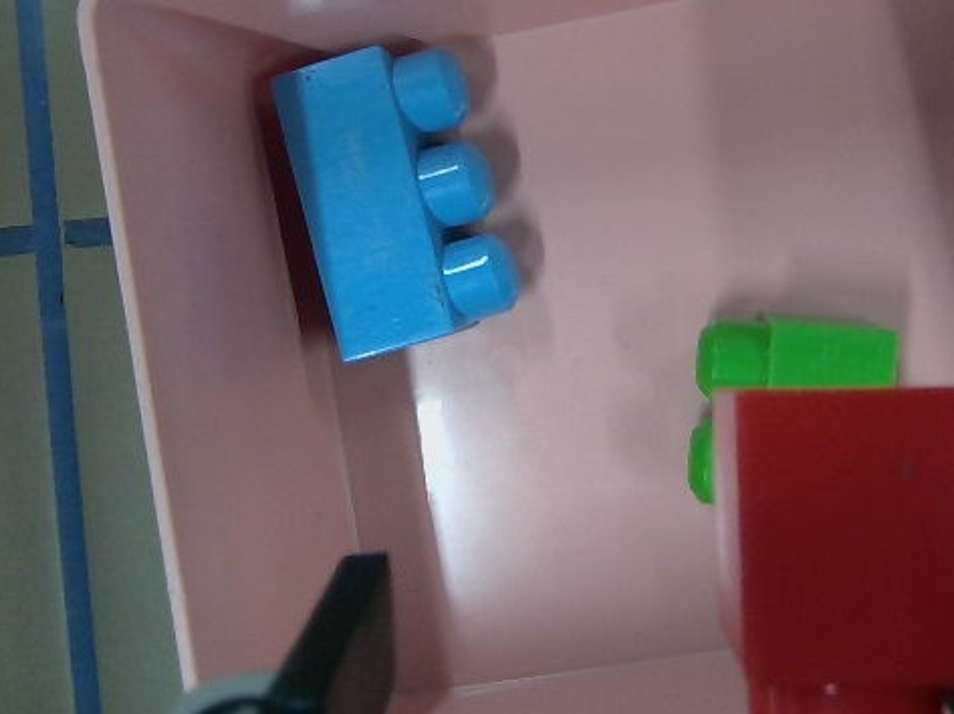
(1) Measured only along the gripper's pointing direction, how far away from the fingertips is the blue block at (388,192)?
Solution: About 14 cm.
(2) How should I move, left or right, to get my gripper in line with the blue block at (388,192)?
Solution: Left.
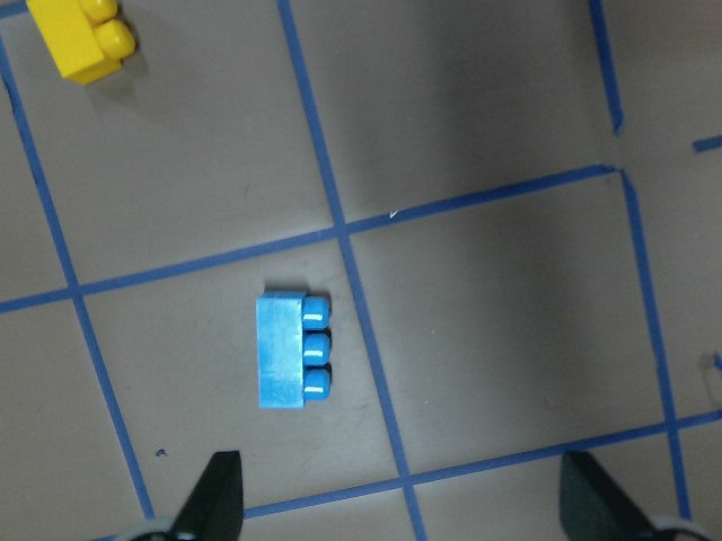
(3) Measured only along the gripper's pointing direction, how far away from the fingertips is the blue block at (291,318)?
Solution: About 26 cm.
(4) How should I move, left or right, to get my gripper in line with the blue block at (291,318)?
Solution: Left.
